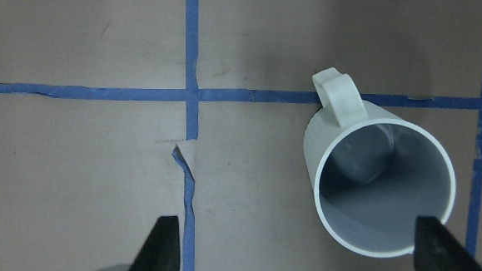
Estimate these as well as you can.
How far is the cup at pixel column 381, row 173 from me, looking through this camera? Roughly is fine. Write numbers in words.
Three hundred eighteen millimetres.
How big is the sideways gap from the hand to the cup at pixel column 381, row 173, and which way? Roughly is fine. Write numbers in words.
Right by eighty-three millimetres.
